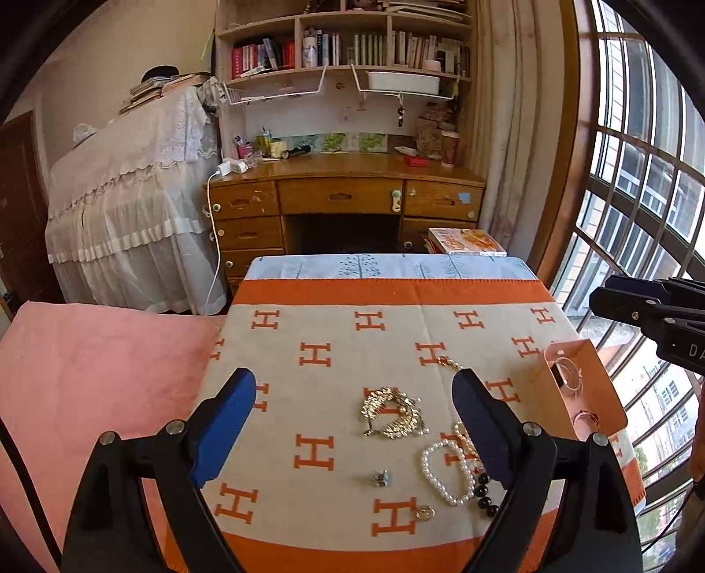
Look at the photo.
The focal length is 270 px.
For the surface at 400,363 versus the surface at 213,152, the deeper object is the surface at 213,152.
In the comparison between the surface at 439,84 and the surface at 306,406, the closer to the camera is the surface at 306,406.
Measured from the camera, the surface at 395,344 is four hundred two millimetres away.
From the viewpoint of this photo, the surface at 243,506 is two hundred eighteen millimetres away.
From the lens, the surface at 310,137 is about one thousand three hundred millimetres away.
